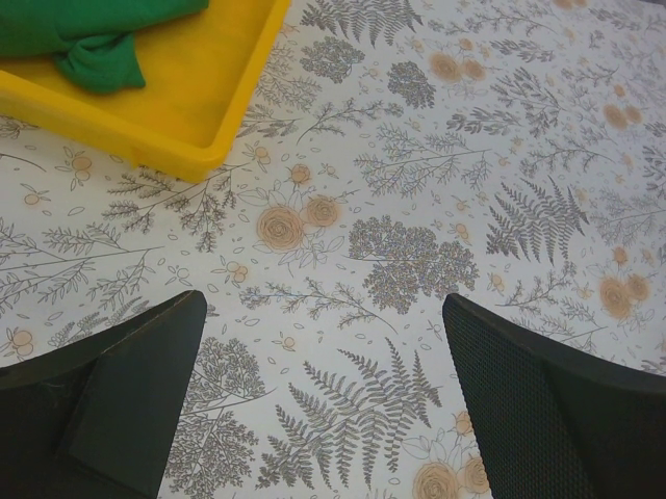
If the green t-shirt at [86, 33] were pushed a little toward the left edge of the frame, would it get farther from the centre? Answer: Yes
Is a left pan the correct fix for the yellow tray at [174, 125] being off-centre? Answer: Yes
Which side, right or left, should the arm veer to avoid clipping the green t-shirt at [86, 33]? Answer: Right
